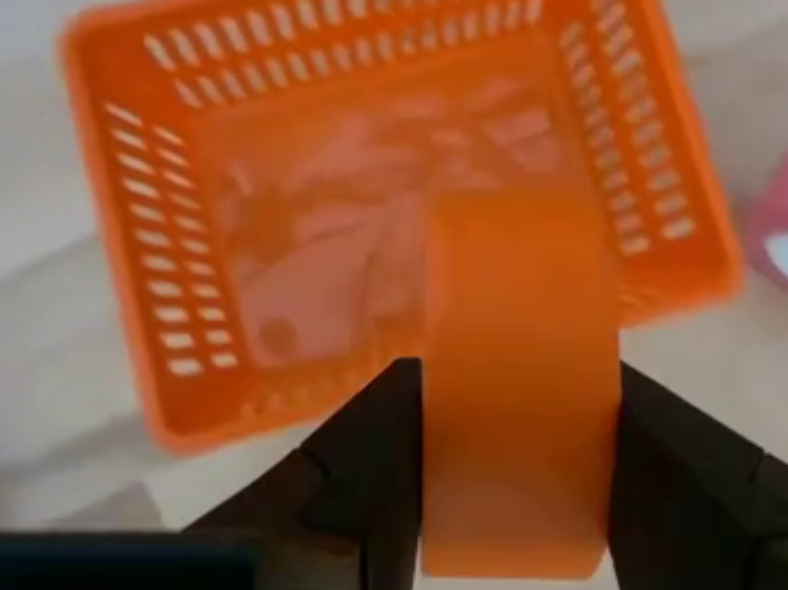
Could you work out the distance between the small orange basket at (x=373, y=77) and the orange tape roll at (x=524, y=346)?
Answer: Somewhere around 0.169 m.
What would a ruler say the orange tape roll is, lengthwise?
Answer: Probably 0.051 m.
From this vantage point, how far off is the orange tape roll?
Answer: The camera is 0.088 m from the orange tape roll.
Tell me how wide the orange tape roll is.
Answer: 0.024 m wide.
